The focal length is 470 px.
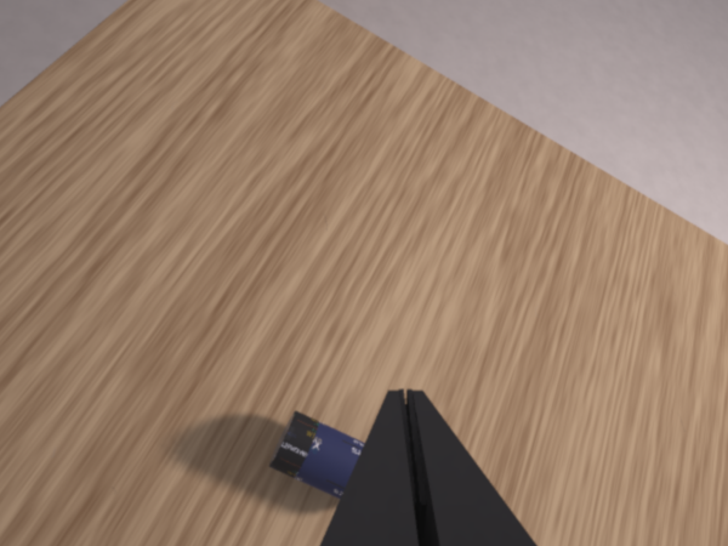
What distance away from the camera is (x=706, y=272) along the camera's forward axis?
1.397 feet

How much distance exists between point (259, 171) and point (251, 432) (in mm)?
181

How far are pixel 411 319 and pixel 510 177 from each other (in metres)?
0.166

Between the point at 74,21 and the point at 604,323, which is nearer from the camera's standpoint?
the point at 604,323

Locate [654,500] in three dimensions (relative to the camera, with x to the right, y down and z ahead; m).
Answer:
(0.207, 0.162, 0.330)

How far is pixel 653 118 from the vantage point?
1798 millimetres

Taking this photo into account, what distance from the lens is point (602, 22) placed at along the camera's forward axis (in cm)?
194.1

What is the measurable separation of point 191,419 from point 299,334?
0.265 ft

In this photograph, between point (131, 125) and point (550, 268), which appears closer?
point (131, 125)

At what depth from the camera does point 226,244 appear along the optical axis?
1.041 ft

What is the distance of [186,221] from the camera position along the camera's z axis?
31.6 centimetres

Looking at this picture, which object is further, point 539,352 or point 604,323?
point 604,323

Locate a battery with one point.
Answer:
(316, 454)

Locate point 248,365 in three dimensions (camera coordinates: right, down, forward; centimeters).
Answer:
(-7.2, 5.8, 29.2)

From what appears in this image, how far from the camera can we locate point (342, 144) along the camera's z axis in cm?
37.2

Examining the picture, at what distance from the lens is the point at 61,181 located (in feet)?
0.998

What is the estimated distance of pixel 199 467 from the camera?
0.266 meters

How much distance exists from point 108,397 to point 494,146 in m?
0.351
